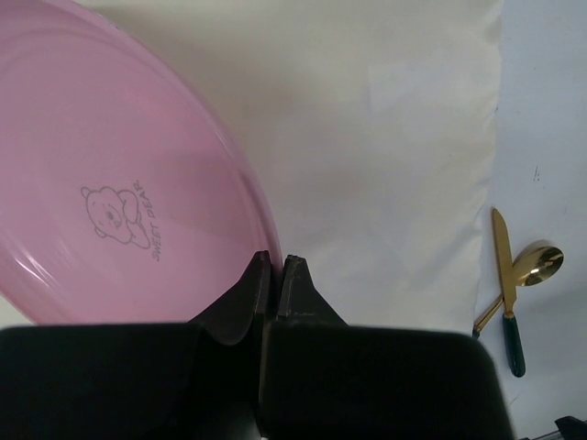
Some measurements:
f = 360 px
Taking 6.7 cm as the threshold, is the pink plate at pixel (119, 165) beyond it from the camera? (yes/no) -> yes
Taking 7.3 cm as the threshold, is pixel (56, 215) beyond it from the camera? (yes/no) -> yes
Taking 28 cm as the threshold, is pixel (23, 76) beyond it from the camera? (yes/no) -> no
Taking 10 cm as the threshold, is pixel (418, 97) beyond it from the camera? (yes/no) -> yes
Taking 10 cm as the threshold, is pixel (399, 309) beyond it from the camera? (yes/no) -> yes
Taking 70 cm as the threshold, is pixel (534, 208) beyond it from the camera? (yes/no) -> no
